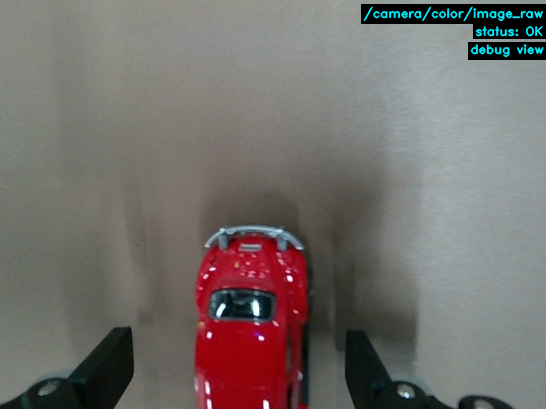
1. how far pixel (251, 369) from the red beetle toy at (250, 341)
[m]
0.009 m
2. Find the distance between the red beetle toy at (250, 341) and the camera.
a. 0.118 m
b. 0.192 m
a.
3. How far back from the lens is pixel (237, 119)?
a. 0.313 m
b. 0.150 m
b.
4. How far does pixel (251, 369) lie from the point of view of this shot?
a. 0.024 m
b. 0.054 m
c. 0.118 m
c.
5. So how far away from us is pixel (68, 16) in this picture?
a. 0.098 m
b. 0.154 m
b.
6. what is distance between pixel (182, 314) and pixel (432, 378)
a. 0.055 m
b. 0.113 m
b.
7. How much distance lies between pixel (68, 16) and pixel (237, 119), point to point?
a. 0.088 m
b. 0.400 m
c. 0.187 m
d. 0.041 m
a.
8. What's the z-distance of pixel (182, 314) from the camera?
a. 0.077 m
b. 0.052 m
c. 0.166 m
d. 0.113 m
c.
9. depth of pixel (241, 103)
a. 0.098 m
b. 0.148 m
b.
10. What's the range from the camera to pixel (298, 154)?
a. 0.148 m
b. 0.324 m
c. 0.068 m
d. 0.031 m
a.
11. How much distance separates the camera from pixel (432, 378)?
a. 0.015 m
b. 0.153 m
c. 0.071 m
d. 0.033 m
b.
